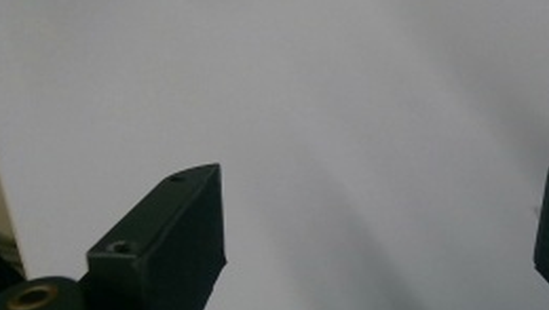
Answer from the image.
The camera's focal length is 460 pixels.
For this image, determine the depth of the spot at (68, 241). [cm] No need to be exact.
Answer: 22 centimeters
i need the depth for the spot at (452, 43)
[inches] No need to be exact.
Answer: 8 inches
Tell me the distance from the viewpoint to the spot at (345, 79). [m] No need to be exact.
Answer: 0.22 meters
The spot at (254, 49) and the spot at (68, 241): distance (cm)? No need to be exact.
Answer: 13 centimeters
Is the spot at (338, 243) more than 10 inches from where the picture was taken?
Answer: Nope
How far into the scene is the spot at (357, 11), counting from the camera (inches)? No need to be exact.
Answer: 9 inches
